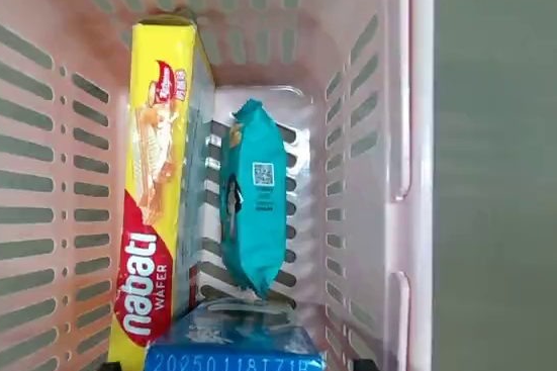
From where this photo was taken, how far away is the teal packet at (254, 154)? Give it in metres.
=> 0.247 metres
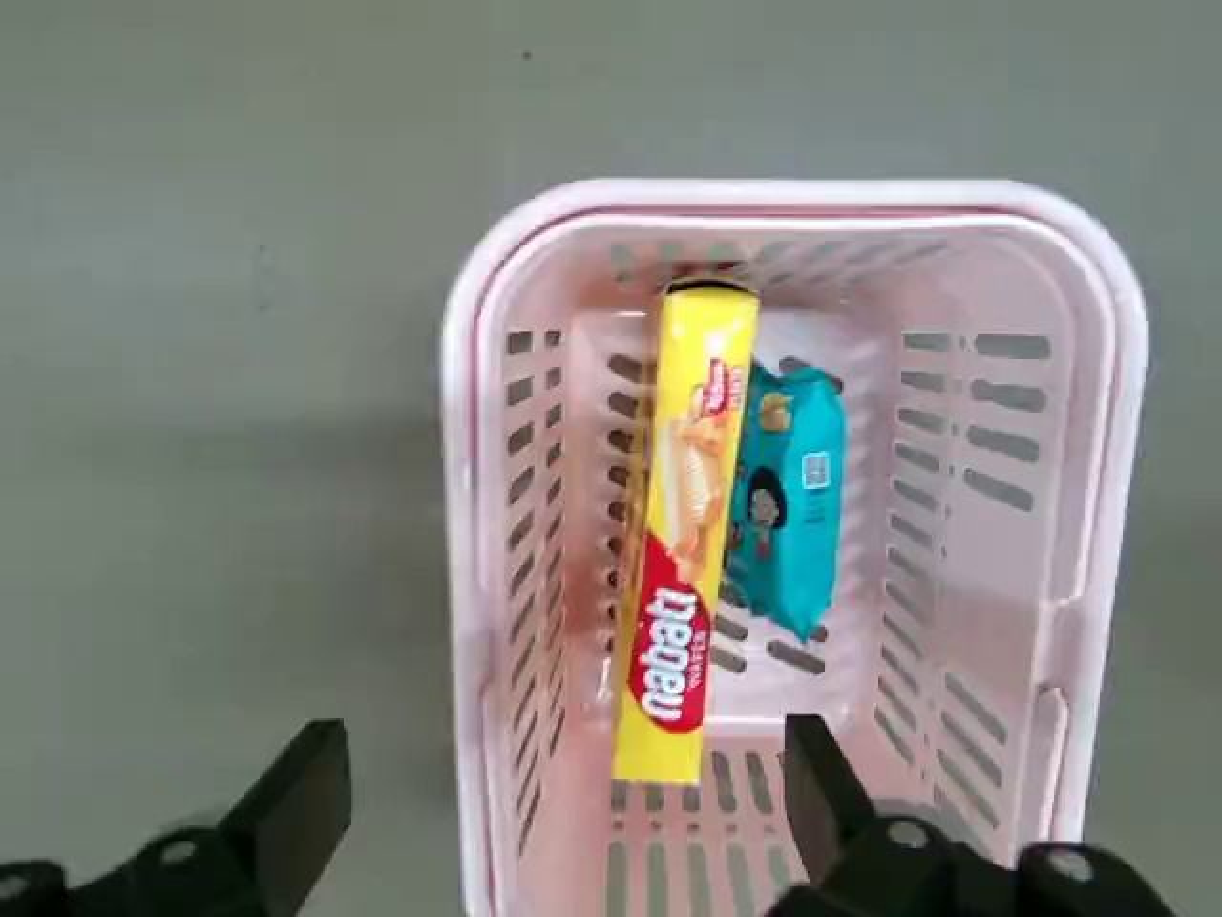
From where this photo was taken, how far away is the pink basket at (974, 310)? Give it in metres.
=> 0.265 metres
